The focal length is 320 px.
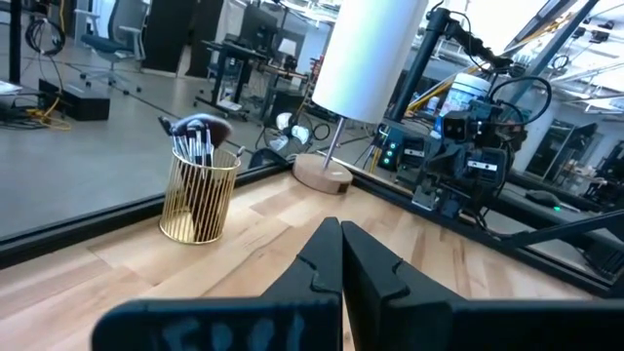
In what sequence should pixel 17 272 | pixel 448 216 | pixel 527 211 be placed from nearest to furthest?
pixel 17 272, pixel 448 216, pixel 527 211

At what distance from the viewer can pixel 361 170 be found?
621 millimetres

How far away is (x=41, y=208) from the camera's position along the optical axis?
1.377m

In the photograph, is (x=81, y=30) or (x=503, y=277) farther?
(x=81, y=30)

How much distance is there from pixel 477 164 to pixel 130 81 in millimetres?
3359

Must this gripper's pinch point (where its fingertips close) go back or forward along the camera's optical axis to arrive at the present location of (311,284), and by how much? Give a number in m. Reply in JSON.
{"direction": "back", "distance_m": 0.047}

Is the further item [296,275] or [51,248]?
[51,248]

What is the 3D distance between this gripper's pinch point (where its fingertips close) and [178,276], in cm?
22.9

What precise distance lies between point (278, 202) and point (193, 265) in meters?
0.161

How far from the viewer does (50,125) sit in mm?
1948

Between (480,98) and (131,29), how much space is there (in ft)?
12.715

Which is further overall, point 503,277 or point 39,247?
point 503,277

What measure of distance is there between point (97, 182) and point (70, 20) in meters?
2.654

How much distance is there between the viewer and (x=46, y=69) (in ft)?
8.326

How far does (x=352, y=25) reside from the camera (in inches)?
22.16

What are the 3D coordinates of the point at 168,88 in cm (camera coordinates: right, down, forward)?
(-148.0, -91.2, 317.2)

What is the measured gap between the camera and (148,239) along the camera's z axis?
0.309m

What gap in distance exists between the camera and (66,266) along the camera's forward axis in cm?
25.8

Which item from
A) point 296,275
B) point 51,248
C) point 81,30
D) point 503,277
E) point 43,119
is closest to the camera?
point 296,275

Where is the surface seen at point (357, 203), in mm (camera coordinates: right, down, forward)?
(68, 40, 506)

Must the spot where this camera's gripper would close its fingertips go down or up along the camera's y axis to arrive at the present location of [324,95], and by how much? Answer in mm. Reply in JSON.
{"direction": "up", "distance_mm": 183}

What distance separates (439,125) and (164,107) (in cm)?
270.6

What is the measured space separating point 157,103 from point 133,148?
0.903m

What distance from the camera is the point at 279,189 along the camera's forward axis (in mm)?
465

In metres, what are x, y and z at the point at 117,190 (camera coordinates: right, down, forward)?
(-1.028, 0.063, 1.633)

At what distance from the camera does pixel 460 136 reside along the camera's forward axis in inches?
20.10

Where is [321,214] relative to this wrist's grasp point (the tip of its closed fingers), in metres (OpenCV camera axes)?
(-0.001, 0.030, 0.331)
